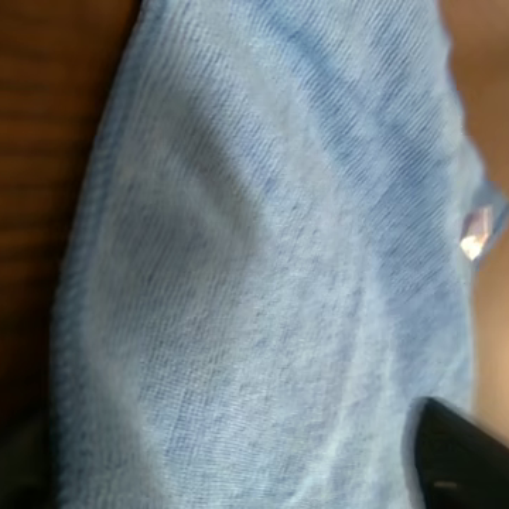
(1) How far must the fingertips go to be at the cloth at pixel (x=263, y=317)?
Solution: 5.4 cm
